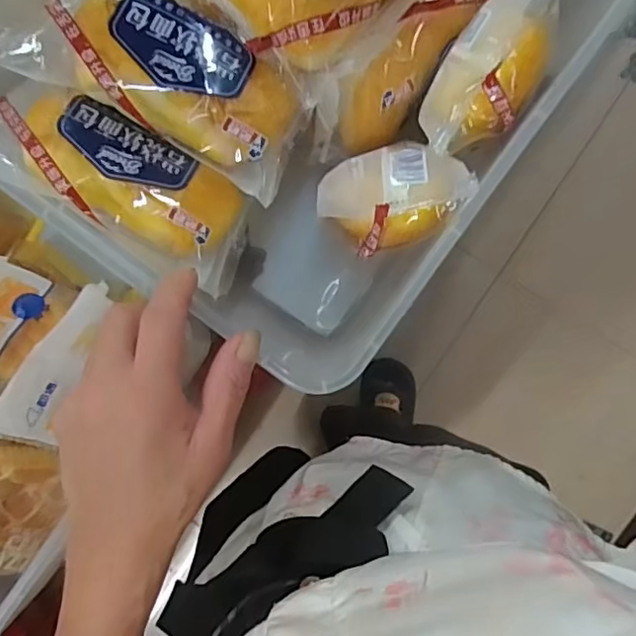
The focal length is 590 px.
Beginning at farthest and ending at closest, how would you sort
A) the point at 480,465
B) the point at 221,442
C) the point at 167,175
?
the point at 480,465
the point at 167,175
the point at 221,442

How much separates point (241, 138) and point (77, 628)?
262 millimetres

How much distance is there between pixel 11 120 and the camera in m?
0.31

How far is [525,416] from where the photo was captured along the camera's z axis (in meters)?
1.25

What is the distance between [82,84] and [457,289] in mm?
997

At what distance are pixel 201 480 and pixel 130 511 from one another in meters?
0.04

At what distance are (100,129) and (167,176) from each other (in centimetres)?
4.3

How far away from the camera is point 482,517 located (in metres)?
0.37

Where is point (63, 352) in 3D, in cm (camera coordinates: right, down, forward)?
(-14.3, 1.9, 32.3)

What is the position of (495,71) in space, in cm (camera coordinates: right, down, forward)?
(8.7, -12.2, 30.0)

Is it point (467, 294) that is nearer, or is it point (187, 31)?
point (187, 31)

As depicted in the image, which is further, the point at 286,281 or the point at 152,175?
the point at 286,281

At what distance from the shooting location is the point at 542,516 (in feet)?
1.28

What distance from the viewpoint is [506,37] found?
0.29 metres

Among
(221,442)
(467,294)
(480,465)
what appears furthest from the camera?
(467,294)

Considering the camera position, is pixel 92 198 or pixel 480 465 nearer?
pixel 92 198

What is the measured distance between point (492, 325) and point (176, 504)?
1049 millimetres

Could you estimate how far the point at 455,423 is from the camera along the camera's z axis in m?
1.26

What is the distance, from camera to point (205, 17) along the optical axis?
315 millimetres

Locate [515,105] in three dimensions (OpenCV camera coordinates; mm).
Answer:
(101, -109, 312)

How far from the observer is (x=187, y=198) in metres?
0.33

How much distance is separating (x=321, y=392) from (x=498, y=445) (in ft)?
3.42

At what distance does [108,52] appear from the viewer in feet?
0.98
